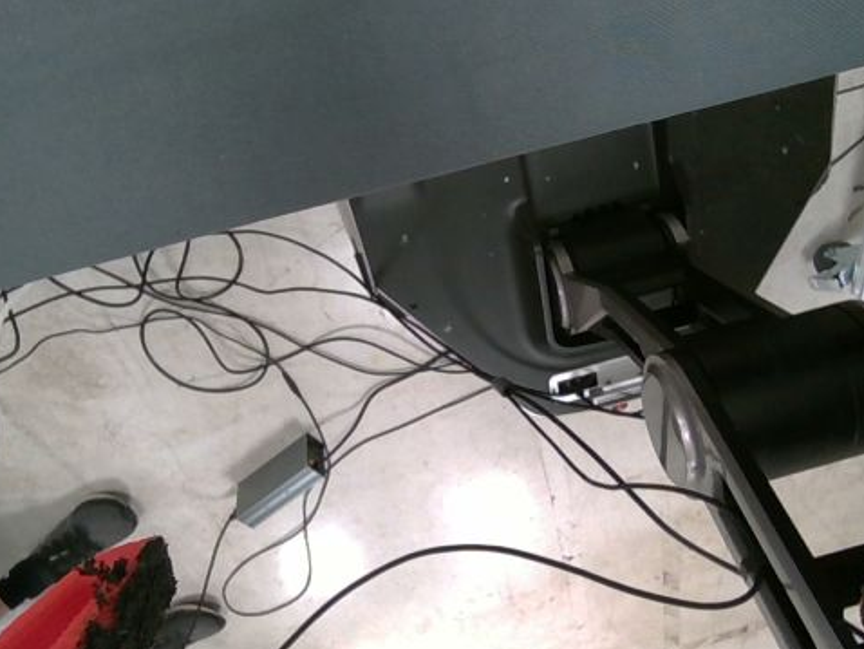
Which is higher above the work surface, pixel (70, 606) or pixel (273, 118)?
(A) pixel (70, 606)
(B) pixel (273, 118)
A

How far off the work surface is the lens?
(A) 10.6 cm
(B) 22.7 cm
B

